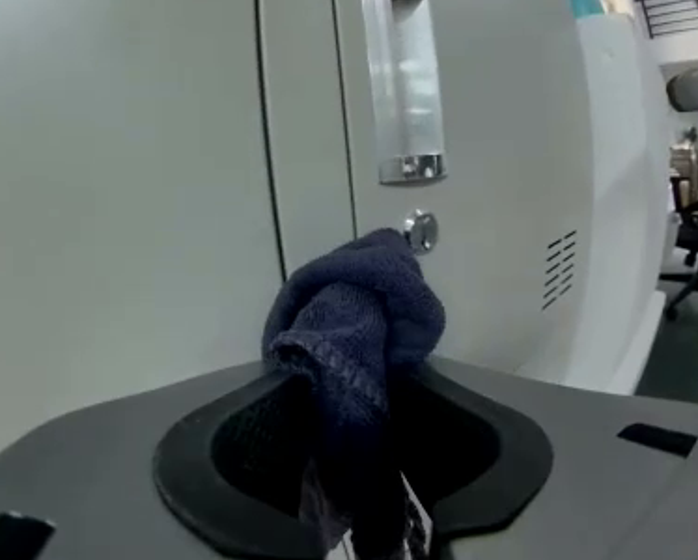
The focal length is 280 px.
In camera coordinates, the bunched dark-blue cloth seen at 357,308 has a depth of 10 cm.
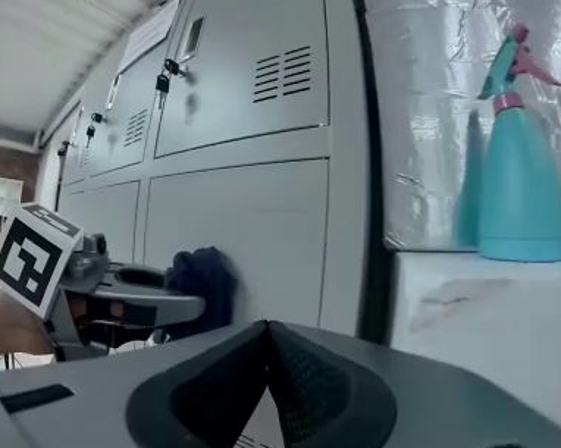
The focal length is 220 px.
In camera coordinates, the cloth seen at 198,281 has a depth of 20 cm.
